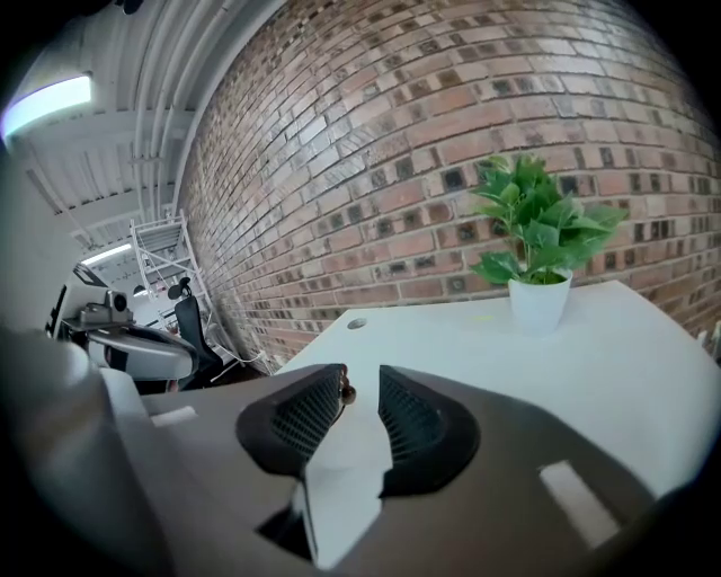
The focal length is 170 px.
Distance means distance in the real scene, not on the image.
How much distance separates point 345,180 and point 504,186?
37.7 centimetres

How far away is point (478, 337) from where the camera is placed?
26.4 cm

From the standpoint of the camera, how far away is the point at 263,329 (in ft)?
3.402

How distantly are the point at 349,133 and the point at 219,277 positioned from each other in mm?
1461

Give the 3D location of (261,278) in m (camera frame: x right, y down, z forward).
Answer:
(-0.513, -0.030, 0.811)

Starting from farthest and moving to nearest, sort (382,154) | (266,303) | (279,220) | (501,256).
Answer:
(266,303), (279,220), (382,154), (501,256)

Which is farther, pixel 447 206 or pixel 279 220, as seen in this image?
pixel 279 220

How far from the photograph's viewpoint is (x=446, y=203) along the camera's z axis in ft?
1.106

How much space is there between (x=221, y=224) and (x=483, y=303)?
53.57 inches

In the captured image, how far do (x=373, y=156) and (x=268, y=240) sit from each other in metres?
0.547

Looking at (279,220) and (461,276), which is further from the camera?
(279,220)

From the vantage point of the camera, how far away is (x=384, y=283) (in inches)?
19.20

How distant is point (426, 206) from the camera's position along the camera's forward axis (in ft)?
1.184

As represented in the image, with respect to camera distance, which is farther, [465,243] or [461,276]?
[461,276]

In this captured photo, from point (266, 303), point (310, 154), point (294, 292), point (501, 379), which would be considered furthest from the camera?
point (266, 303)

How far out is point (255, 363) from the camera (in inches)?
57.84

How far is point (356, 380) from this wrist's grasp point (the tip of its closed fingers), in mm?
199

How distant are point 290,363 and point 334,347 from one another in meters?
0.113

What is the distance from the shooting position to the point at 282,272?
702mm

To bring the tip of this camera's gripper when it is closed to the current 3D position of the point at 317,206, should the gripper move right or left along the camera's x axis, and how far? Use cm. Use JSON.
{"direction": "left", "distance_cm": 13.1}

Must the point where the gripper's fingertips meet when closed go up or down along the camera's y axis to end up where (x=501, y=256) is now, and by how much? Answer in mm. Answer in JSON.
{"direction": "up", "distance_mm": 100}

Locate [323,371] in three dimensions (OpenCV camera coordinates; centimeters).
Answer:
(-2.2, 5.0, 9.2)

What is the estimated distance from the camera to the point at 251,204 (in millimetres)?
657

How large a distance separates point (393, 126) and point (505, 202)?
1.018 ft

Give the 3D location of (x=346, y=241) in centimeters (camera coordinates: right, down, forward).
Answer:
(-4.4, -12.8, 49.7)

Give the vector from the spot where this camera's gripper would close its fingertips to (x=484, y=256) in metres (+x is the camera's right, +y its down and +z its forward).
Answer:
(0.226, -0.103, 0.154)

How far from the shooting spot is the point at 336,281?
57.2cm
